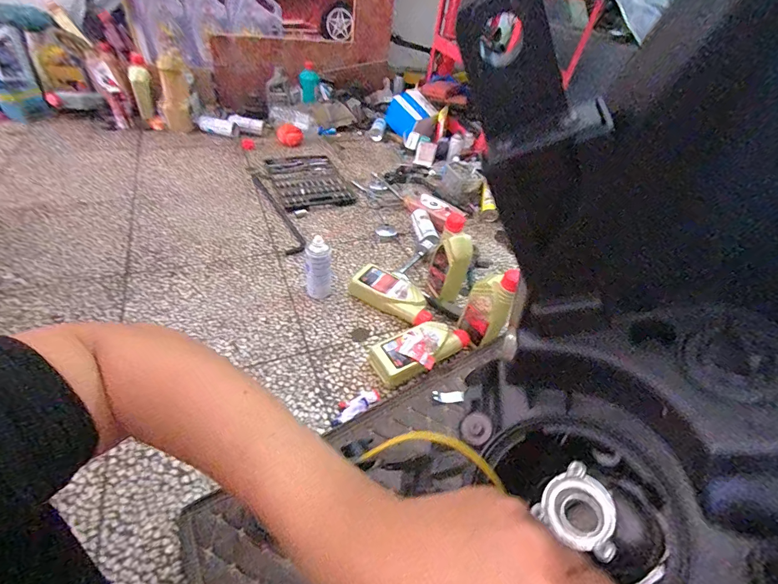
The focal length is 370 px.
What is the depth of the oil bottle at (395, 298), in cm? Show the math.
Edge pixels: (351, 278), (432, 318)
Physical size ≈ 24.8 cm
Size in the image = √((432 − 351)² + (318 − 278)²) = 90 px
Depth = focal length × physical size ÷ size in the image = 370 × 24.8 ÷ 90 = 102.0 cm
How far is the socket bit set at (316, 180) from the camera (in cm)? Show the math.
Edge pixels: (264, 160), (356, 201)
Physical size ≈ 39.1 cm
Size in the image = √((356 − 264)² + (201 − 160)²) = 101 px
Depth = focal length × physical size ÷ size in the image = 370 × 39.1 ÷ 101 = 143.2 cm
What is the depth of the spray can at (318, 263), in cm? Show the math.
Edge pixels: (316, 234), (319, 299)
Physical size ≈ 17.2 cm
Size in the image = √((319 − 316)² + (299 − 234)²) = 65 px
Depth = focal length × physical size ÷ size in the image = 370 × 17.2 ÷ 65 = 97.9 cm
